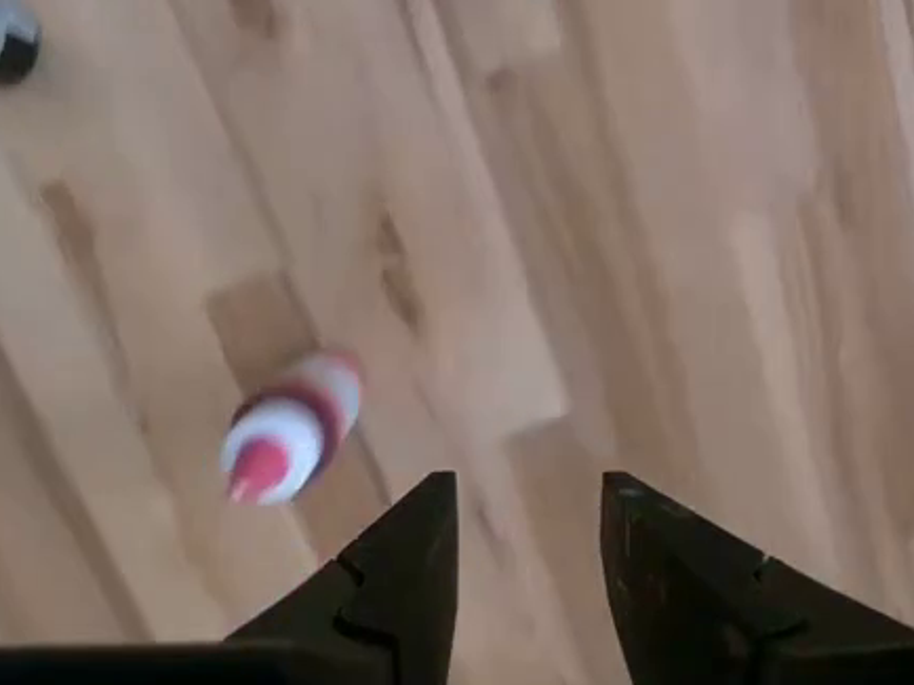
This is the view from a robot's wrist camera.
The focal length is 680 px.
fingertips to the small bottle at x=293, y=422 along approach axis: 93 millimetres
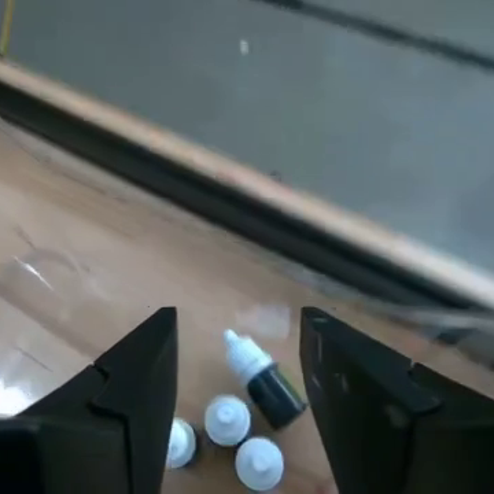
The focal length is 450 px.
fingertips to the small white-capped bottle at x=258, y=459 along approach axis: 26 millimetres
